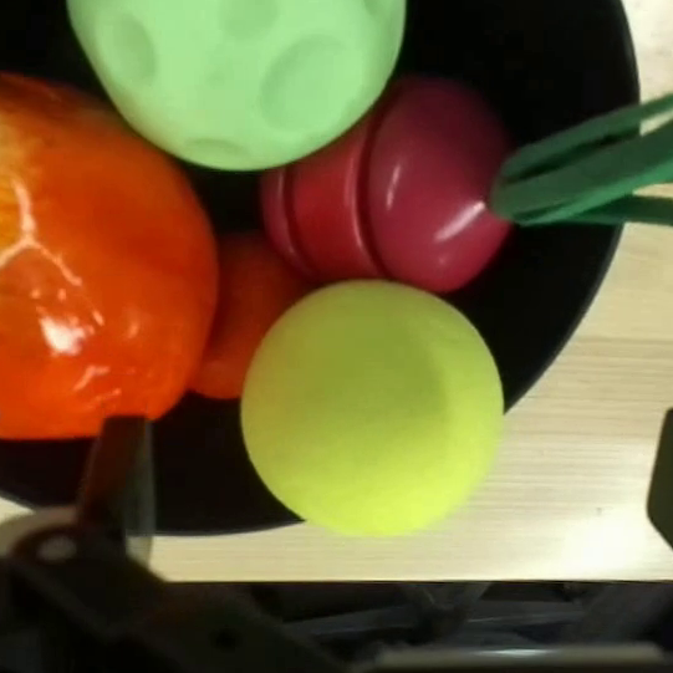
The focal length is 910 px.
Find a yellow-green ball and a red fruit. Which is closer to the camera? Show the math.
Yellow-green ball: at (370, 406), depth: about 19.3 cm
Red fruit: at (29, 255), depth: about 16.3 cm
Compare the depths: 16.3 < 19.3
Closer to the camera: red fruit
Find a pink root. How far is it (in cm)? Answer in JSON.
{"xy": [436, 181], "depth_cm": 19.4}
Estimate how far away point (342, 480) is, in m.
0.198
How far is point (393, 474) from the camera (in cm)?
19.6
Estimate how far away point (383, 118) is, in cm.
19.5
